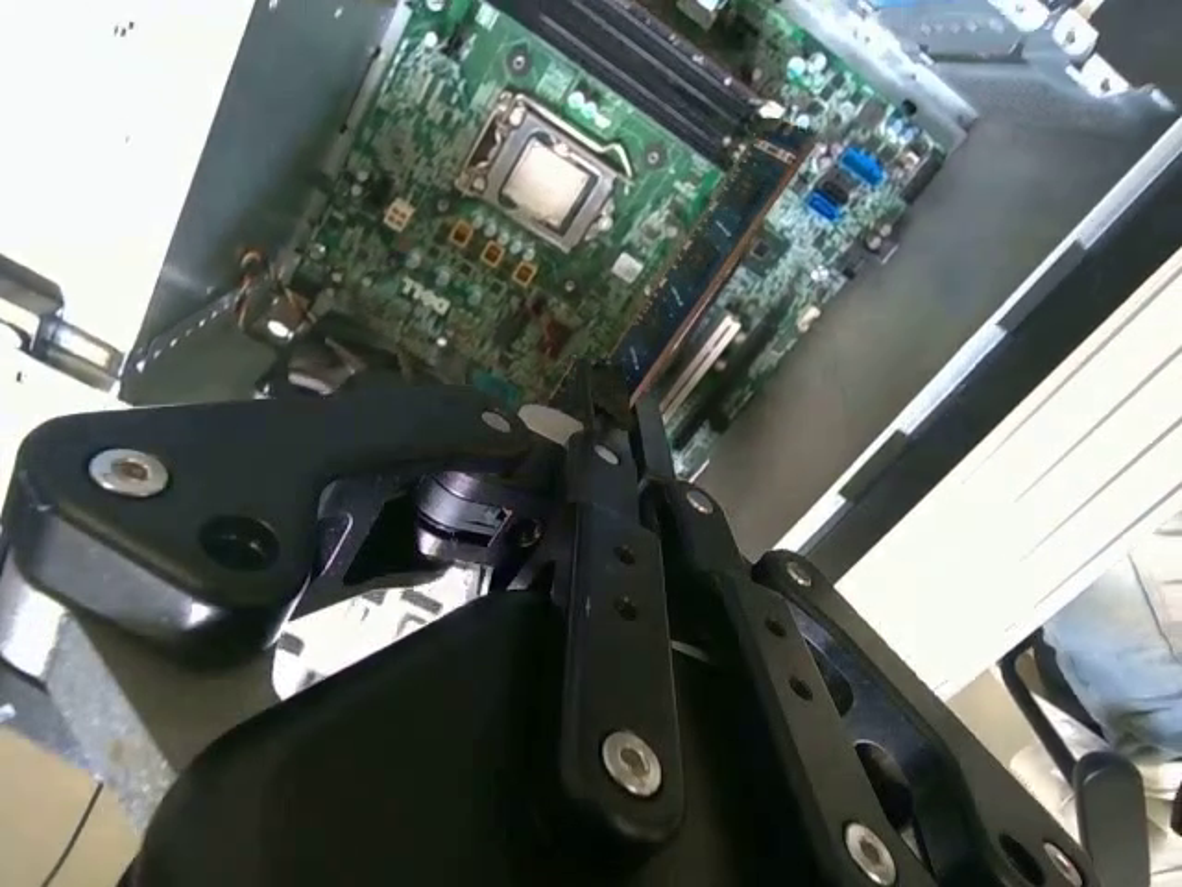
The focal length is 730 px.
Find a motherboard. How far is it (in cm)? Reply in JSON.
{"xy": [647, 189], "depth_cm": 36.0}
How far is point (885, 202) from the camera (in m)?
0.36
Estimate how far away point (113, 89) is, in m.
0.21
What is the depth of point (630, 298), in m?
0.39
